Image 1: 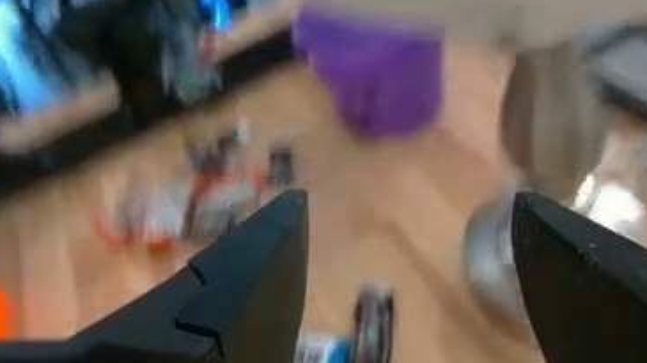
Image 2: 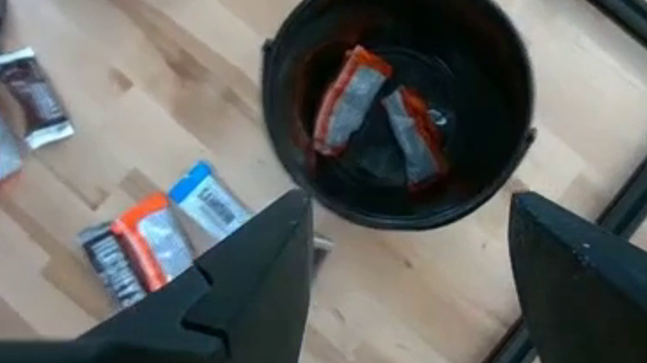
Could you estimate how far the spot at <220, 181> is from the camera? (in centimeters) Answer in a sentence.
The range from the camera to the spot at <220, 181> is 43.1cm.
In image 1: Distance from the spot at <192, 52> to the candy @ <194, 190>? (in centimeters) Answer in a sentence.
The real-world distance between the candy @ <194, 190> and the spot at <192, 52> is approximately 20.3cm.
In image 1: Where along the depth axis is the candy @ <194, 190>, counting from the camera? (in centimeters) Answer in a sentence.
Along the camera's viewing axis, the candy @ <194, 190> is 58.7cm out.
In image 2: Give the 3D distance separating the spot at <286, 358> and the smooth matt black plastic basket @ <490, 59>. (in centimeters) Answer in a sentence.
Measured point to point, the spot at <286, 358> and the smooth matt black plastic basket @ <490, 59> are 30.3cm apart.
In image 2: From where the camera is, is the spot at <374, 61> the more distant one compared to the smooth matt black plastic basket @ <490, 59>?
yes
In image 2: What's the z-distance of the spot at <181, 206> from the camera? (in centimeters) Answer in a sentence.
The camera sees the spot at <181, 206> at a depth of 42.2cm.
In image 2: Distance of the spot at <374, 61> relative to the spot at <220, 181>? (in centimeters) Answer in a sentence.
Measured point to point, the spot at <220, 181> and the spot at <374, 61> are 14.2cm apart.
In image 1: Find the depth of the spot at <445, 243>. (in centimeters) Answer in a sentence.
Looking through the camera, the spot at <445, 243> is about 45.7cm away.
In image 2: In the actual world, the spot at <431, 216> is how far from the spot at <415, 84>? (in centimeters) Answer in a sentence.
The spot at <415, 84> lies at a distance from the spot at <431, 216> of about 14.9cm.
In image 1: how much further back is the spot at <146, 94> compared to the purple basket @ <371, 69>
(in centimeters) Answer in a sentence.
With the purple basket @ <371, 69> set to zero depth, the spot at <146, 94> sits at 17.9cm.
